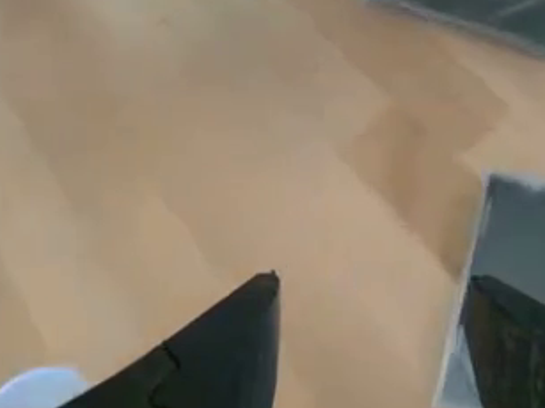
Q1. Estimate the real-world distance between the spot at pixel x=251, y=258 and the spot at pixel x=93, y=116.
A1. ~14.4 cm

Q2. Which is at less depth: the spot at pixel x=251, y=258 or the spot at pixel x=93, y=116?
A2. The spot at pixel x=251, y=258

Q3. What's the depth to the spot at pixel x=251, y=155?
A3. ~33.8 cm

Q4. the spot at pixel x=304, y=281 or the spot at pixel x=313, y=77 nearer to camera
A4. The spot at pixel x=304, y=281

